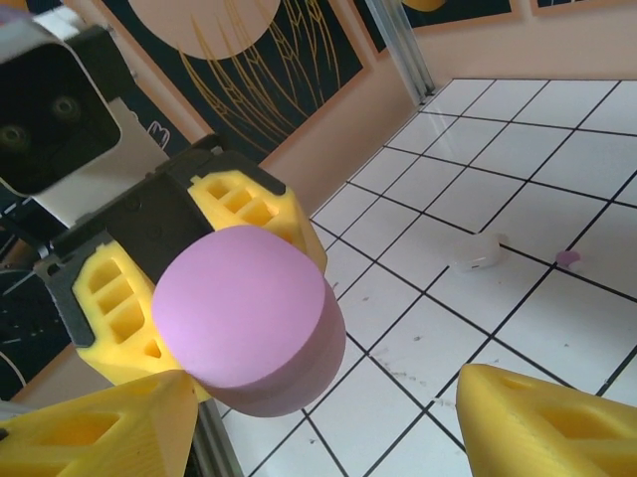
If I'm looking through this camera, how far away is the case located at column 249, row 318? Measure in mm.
About 89 millimeters from the camera.

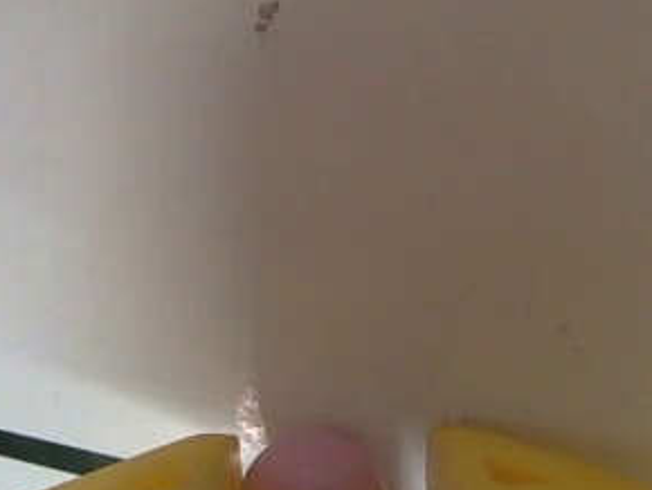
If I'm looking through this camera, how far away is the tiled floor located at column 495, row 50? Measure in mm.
About 78 millimeters from the camera.

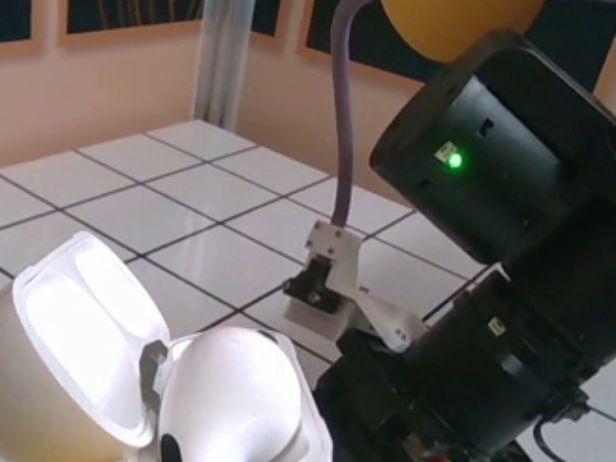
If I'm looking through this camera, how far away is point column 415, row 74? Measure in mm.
About 808 millimeters from the camera.

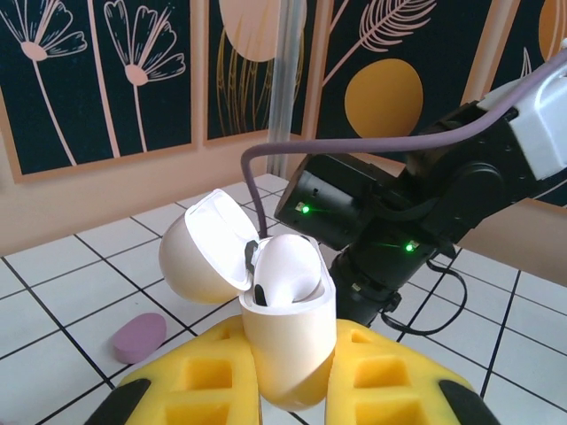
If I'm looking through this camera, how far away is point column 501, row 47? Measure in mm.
About 604 millimeters from the camera.

